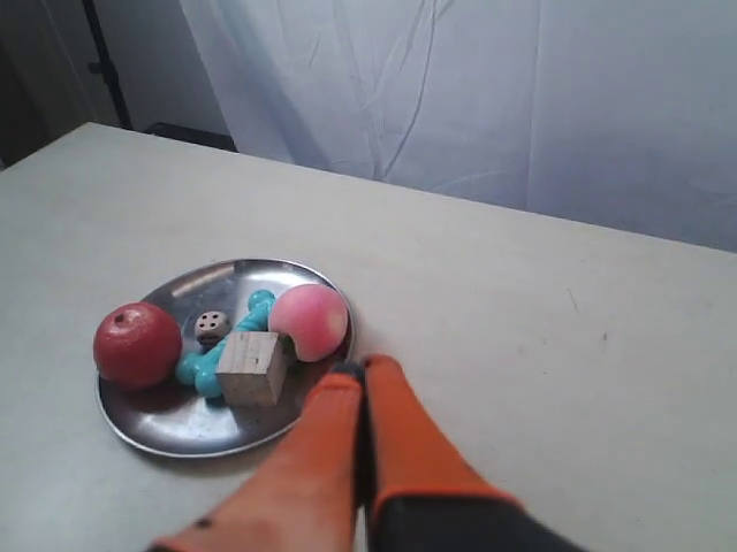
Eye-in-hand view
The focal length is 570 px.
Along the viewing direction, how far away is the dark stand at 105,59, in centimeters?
108.0 cm.
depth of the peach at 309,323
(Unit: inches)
21.1 in.
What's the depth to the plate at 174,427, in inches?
20.7 in.
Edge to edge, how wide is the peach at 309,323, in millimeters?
74 mm.
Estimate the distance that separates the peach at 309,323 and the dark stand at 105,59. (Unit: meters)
0.822 m.
